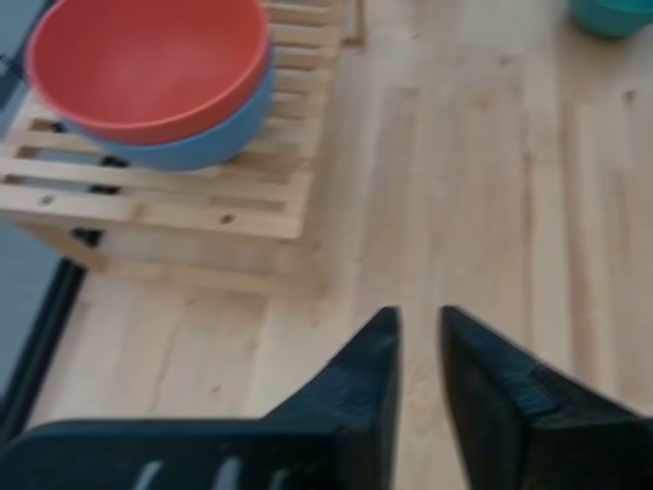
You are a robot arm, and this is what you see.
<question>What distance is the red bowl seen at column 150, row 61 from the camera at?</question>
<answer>0.328 metres</answer>
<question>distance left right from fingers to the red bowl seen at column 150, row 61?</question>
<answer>Left 0.187 metres</answer>
